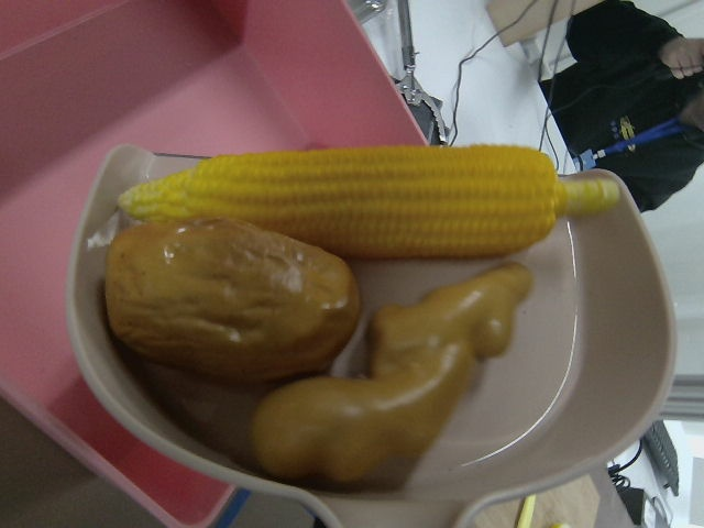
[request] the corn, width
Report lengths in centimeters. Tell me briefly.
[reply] It's about 3.9 centimetres across.
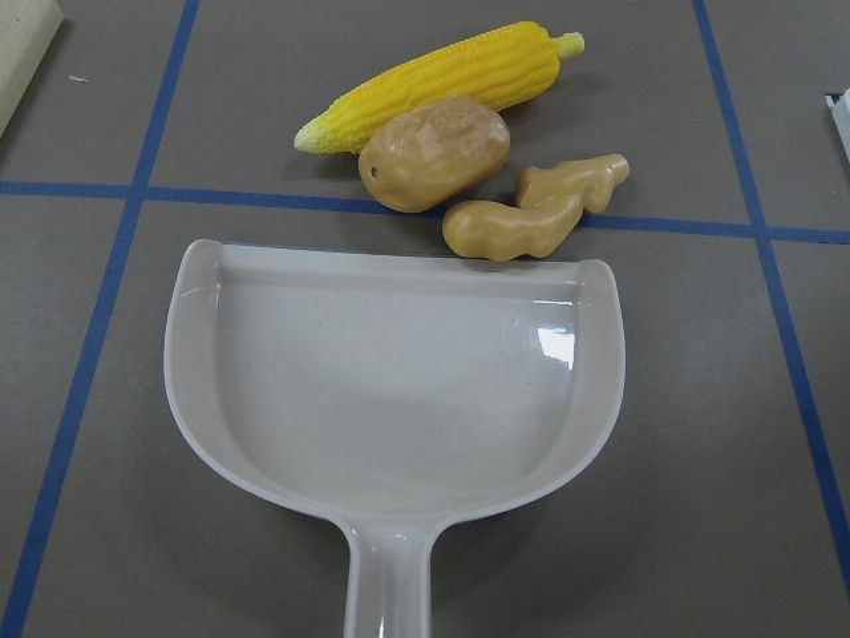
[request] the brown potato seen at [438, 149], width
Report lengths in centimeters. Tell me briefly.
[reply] It's about 5.1 centimetres across.
